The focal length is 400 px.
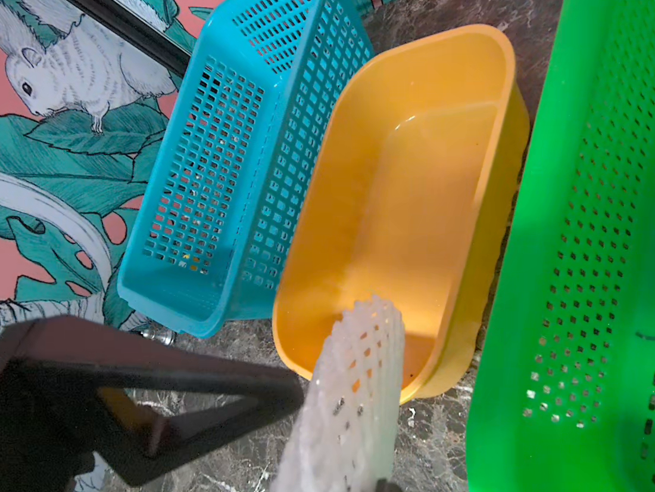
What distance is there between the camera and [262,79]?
0.569 meters

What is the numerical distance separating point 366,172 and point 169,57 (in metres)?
0.510

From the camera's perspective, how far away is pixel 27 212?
609 mm

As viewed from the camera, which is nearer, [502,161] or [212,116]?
[502,161]

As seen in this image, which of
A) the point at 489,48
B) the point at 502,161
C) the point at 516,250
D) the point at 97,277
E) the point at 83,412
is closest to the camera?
the point at 83,412

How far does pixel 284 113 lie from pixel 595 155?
0.735 feet

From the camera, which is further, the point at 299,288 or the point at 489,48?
the point at 299,288

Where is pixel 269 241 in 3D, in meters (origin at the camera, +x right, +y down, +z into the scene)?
(-0.047, -0.002, 0.344)

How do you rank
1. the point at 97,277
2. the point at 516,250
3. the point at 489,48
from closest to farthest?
1. the point at 516,250
2. the point at 489,48
3. the point at 97,277

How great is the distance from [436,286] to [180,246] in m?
0.346

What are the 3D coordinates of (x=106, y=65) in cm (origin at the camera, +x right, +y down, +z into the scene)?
(-33.7, -25.7, 67.9)

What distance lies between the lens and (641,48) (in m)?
0.202

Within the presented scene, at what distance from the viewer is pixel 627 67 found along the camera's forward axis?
0.195 m

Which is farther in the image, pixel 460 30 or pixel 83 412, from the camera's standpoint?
pixel 460 30

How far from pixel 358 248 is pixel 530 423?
8.91 inches

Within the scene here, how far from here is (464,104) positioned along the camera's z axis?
0.324m

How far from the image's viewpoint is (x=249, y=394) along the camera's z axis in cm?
12.8

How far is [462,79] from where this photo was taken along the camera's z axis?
12.08 inches

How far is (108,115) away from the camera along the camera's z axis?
678 mm

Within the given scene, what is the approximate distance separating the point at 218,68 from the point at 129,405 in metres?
0.487

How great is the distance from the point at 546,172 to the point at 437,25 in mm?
278

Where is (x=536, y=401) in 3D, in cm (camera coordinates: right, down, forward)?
(8.9, 6.1, 15.8)

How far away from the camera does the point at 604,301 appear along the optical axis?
0.616 feet
